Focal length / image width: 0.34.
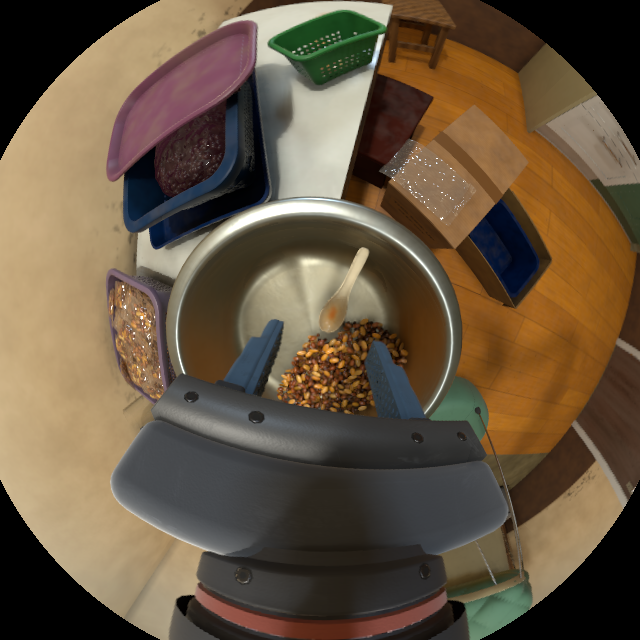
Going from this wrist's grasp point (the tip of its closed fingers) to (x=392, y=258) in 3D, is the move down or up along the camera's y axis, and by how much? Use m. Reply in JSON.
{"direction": "up", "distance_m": 0.093}

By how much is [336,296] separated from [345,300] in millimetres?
16

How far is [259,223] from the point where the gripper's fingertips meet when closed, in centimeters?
14.6

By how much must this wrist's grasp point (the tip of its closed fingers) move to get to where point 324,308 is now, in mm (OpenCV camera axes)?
(3, -35, 196)

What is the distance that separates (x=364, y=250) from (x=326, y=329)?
0.162 m

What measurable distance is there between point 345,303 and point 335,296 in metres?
0.019

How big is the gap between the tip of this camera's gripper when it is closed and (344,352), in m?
0.247

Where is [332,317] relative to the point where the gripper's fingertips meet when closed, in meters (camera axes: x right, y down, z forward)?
(0.017, -0.021, 0.216)

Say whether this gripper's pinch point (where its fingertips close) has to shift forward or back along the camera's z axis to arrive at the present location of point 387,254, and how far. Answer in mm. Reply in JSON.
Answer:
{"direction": "forward", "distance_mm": 96}

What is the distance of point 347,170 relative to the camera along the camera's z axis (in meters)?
0.286

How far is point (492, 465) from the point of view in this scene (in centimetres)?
106.9

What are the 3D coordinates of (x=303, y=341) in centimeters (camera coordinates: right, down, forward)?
(-3.0, 3.9, 39.2)

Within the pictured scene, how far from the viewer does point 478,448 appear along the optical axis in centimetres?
5.3

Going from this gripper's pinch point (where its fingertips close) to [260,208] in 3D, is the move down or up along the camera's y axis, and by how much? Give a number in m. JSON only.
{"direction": "up", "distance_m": 0.132}

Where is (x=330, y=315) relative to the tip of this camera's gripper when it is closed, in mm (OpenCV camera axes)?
(13, -24, 214)

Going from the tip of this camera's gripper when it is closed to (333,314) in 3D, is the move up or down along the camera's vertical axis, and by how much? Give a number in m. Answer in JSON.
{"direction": "up", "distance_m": 0.026}

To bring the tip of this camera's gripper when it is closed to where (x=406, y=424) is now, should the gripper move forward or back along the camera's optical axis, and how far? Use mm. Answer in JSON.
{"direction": "back", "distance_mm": 89}

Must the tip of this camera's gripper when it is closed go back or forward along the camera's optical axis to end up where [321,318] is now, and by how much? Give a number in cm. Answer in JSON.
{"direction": "forward", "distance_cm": 21.1}

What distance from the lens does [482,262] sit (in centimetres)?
59.1

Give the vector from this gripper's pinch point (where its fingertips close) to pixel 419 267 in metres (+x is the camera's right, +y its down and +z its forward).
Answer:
(0.106, -0.075, 0.066)
